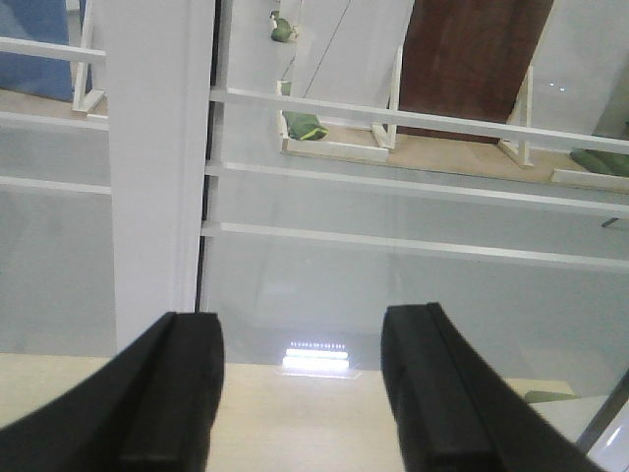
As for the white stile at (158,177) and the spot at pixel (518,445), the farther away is the white stile at (158,177).
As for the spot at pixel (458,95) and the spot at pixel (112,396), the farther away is the spot at pixel (458,95).
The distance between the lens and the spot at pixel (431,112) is 0.41 m.
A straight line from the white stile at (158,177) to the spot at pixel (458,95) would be 0.26 m long.
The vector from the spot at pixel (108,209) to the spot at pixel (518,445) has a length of 0.44 m.
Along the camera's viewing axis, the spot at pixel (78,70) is 0.42 m out.
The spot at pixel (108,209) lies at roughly 0.46 m from the camera.
